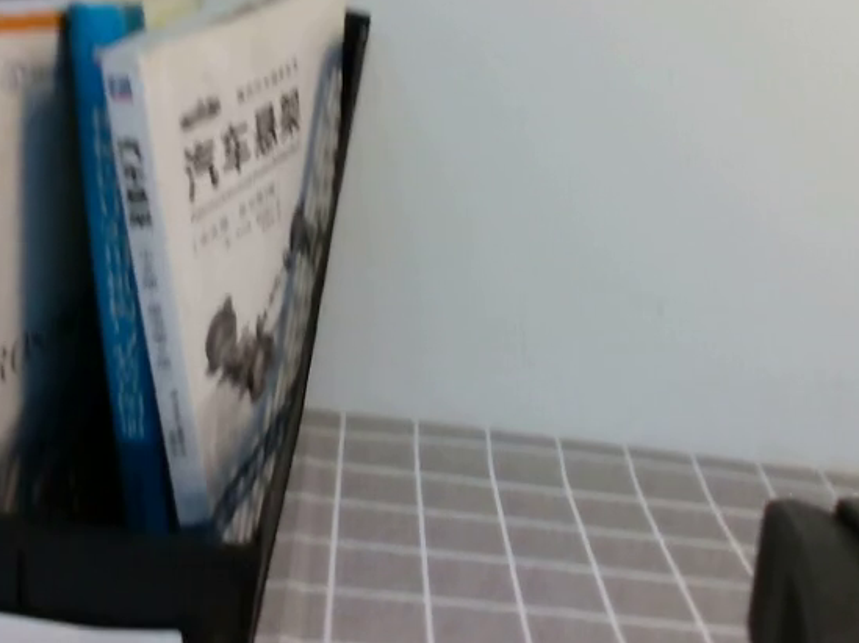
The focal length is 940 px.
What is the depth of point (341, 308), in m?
0.608
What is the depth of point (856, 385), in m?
0.659
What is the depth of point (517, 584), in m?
0.497
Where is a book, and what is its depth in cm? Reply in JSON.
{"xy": [222, 127], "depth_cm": 37.6}
